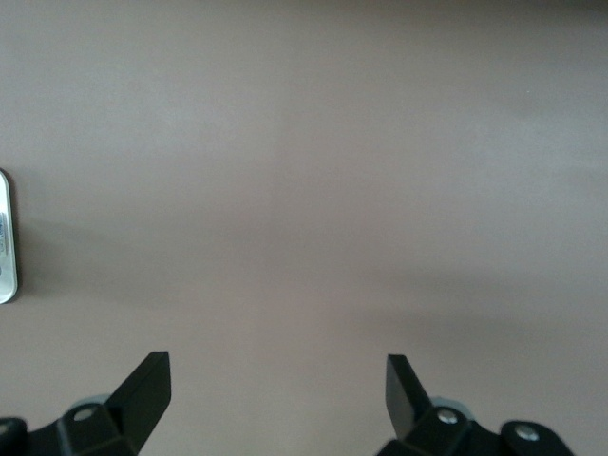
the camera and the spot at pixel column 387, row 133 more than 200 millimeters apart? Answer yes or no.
yes
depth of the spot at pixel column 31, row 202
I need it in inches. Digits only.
22.4
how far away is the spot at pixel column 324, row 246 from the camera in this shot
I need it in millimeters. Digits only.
572
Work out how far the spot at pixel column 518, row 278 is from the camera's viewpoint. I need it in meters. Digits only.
0.575
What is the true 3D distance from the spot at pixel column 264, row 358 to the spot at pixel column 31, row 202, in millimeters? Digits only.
441
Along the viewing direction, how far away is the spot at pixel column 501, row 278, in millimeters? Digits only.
575
